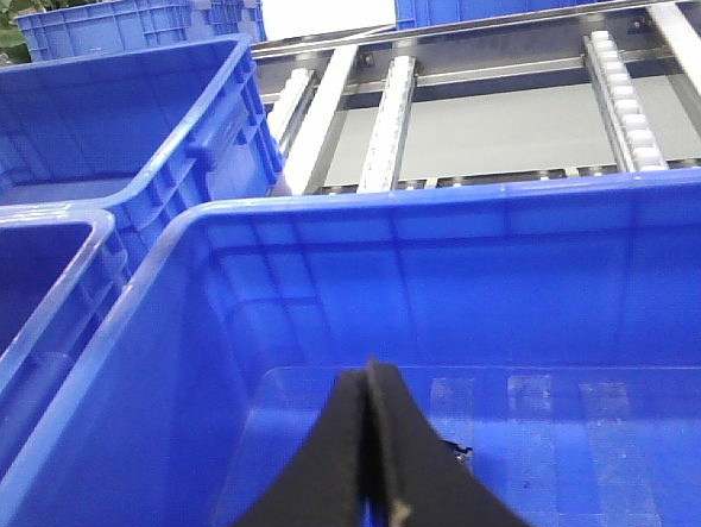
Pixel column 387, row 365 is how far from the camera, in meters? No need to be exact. I'd say 0.11 m.
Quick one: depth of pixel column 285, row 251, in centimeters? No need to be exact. That's 39 cm.
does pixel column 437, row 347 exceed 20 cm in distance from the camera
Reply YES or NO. YES.
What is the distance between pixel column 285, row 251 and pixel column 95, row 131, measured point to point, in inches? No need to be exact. Around 18 in, point to point.
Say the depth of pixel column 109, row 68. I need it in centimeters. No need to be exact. Roughly 68 cm.
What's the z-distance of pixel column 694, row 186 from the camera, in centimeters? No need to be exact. I'd say 31 cm.
